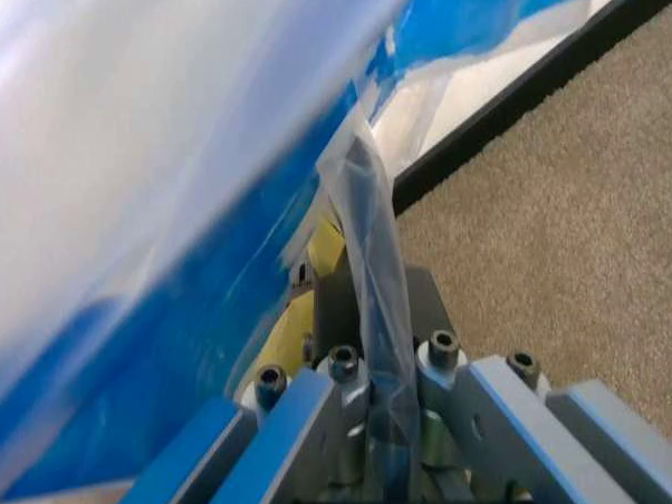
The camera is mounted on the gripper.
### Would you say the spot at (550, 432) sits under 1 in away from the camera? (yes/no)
No

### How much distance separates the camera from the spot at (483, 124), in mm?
486 mm.

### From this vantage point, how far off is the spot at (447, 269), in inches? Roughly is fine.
Somewhere near 19 in.

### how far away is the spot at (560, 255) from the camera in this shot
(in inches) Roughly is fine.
About 16 in from the camera.

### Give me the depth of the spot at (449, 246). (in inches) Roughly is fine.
Roughly 19 in from the viewpoint.

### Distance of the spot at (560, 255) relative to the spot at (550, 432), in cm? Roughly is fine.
Around 41 cm.

